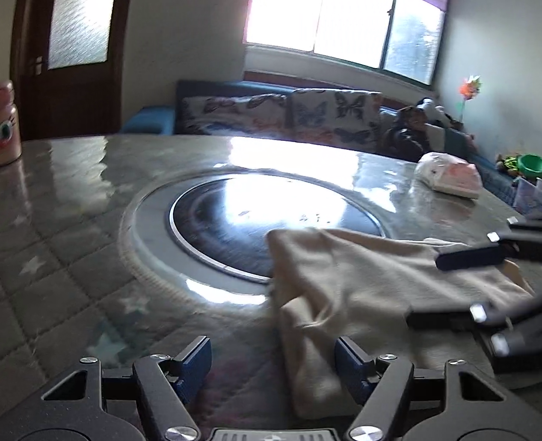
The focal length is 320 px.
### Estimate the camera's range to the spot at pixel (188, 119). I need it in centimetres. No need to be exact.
Maybe 170 cm.

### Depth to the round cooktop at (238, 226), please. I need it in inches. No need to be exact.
12 in, roughly.

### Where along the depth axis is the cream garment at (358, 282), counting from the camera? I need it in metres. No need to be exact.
Roughly 0.20 m from the viewpoint.

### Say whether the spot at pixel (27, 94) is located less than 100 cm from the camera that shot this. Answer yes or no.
no

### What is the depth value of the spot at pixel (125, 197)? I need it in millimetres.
It's 327 mm away.

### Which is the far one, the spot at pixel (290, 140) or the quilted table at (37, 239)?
Looks like the spot at pixel (290, 140).

